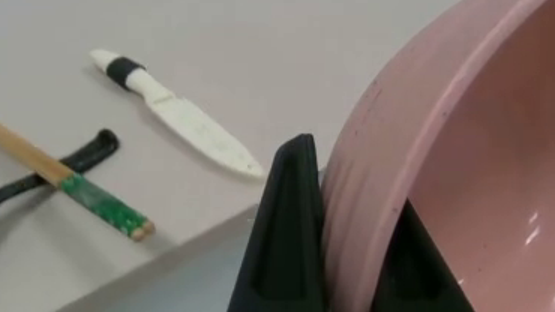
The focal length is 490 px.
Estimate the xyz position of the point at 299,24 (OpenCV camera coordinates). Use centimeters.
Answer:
(2.2, -13.4, 51.0)

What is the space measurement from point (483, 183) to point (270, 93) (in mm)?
279

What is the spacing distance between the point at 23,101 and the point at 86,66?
2.56 inches

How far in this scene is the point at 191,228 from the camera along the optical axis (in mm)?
295

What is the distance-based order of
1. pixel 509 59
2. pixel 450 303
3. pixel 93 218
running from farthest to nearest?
pixel 93 218 → pixel 509 59 → pixel 450 303

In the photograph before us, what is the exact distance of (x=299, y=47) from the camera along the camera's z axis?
468 millimetres

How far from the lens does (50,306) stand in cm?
25.6

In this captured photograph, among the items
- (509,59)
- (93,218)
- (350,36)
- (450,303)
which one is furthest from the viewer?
(350,36)

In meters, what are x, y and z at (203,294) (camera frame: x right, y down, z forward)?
(-0.053, 0.099, 0.347)

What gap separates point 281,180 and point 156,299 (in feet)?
0.822

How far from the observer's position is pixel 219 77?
0.431m

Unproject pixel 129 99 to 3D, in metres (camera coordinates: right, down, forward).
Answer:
(-0.120, -0.045, 0.407)

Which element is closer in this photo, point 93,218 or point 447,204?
point 447,204

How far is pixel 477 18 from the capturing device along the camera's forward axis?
8.1cm

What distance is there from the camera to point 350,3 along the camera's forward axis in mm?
546

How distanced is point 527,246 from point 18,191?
27.9cm

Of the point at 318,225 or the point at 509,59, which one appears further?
the point at 509,59

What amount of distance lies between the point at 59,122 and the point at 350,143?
34.6 centimetres

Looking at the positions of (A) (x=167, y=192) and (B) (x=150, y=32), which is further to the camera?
(B) (x=150, y=32)

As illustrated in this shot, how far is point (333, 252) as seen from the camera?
8.3 cm

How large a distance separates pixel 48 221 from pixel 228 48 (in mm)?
240

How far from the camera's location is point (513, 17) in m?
0.074

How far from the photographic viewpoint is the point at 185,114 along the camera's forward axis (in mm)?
372
